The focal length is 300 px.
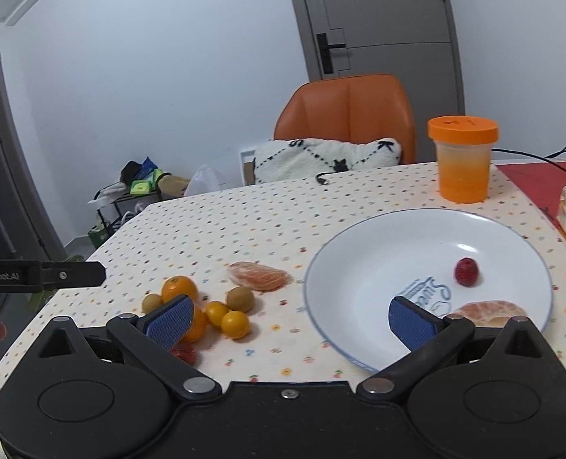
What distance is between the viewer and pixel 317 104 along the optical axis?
37.72 inches

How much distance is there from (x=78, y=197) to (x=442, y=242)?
8.965 ft

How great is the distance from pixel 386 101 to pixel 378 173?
17.26 inches

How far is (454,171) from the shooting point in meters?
0.355

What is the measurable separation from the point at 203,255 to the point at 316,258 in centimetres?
18.8

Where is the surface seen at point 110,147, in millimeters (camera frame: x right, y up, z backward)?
(-1266, 594, -1925)

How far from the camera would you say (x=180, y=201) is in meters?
0.616

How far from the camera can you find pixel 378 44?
4.558ft

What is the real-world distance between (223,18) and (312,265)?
5.728 ft

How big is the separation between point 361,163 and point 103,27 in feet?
6.533

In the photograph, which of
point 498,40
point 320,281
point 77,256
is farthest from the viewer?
point 77,256

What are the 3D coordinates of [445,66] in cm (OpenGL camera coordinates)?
(91.6, 92.3, -137.3)

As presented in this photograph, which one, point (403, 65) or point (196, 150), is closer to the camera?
point (403, 65)

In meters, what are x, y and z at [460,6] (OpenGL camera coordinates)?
(0.923, 1.167, -1.065)

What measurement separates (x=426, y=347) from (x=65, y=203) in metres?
2.983

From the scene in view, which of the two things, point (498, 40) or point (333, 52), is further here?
point (333, 52)

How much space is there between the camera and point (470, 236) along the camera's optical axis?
0.262m

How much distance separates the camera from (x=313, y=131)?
985 mm

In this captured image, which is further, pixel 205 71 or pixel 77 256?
pixel 77 256

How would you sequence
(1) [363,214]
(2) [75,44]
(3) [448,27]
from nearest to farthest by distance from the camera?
1. (1) [363,214]
2. (3) [448,27]
3. (2) [75,44]

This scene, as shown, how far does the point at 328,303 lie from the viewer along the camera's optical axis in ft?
0.783

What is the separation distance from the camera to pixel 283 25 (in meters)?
1.417

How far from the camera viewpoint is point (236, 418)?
48 mm
